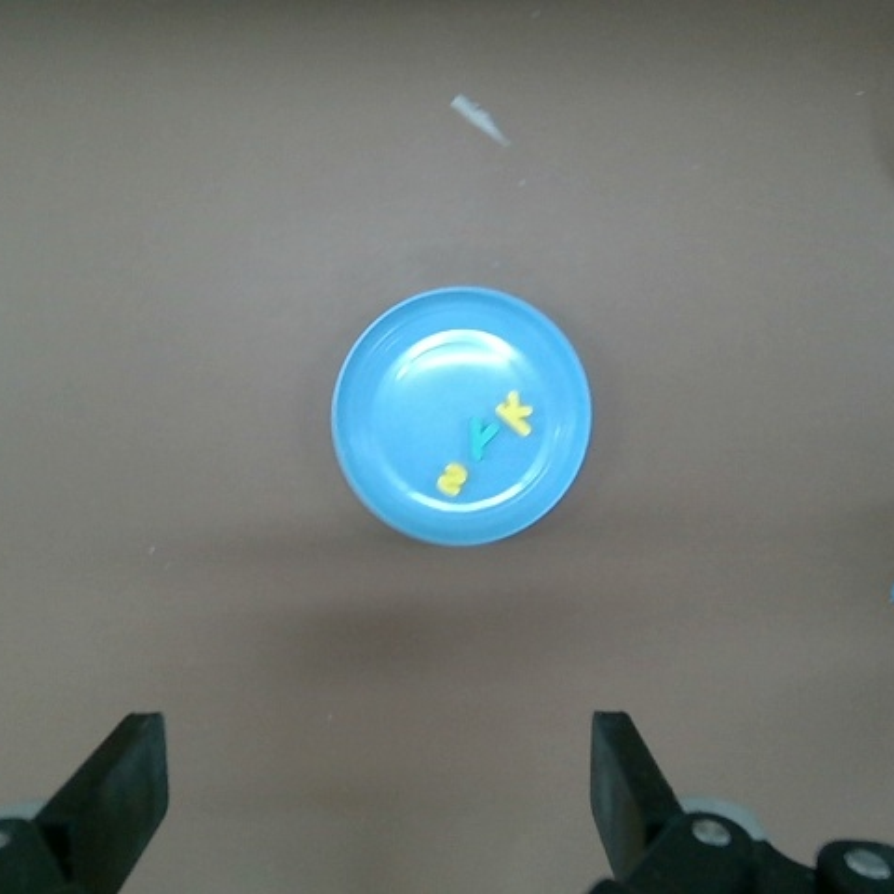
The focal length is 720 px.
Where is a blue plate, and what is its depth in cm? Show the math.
Location: (384, 401)
Endpoints: (332, 417), (591, 417)
Size in the image = 591 - 332 = 259 px
Actual size ≈ 19.8 cm
Depth = focal length × actual size / size in the image = 720 × 19.8 / 259 = 55.0 cm
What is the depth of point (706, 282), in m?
0.57
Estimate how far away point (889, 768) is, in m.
0.61
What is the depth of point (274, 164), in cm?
55.3
